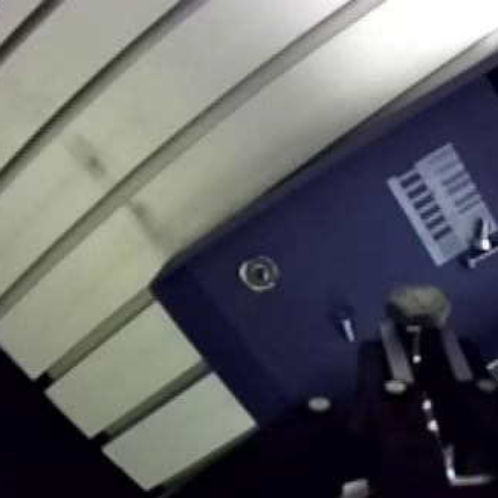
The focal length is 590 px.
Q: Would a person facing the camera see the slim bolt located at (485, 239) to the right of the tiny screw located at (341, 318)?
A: No.
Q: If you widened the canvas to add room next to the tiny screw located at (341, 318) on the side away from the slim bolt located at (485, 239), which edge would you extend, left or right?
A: Left.
